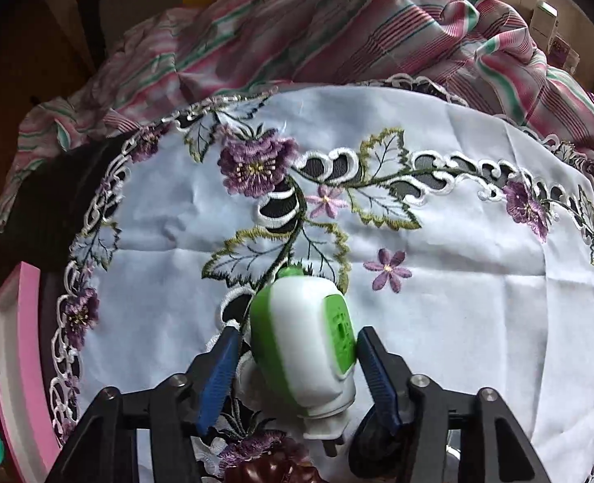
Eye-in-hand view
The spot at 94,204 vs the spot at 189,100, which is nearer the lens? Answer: The spot at 94,204, I think.
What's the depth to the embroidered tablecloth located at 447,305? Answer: 132 mm, roughly.
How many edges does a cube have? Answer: Twelve edges
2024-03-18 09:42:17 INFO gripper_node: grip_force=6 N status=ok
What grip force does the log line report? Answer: 6 N
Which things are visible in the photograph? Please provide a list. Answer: Green and white device, embroidered cloth, striped fabric, pink-edged object, gripper fingers
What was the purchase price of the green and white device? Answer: The photograph cannot tell that.
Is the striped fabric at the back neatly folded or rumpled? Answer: The striped fabric is rumpled.
